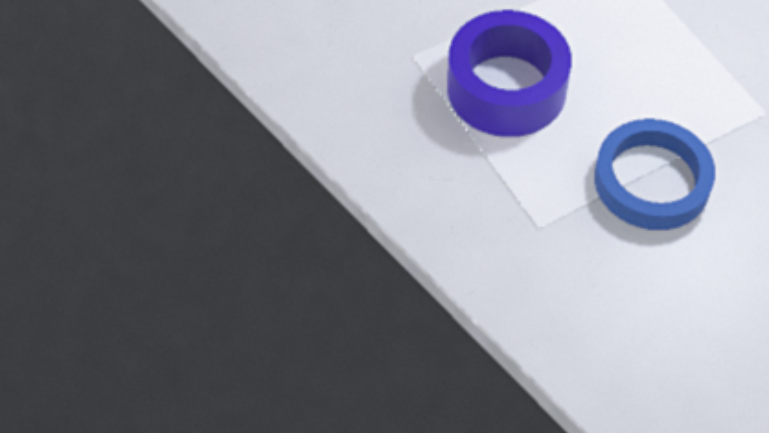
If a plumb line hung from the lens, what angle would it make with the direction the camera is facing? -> 32 degrees
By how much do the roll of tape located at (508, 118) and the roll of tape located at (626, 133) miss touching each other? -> 0.054 metres
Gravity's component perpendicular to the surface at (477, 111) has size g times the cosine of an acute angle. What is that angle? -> 90 degrees
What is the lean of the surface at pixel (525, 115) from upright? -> 1 degree
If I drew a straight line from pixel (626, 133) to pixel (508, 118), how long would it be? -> 0.106 metres
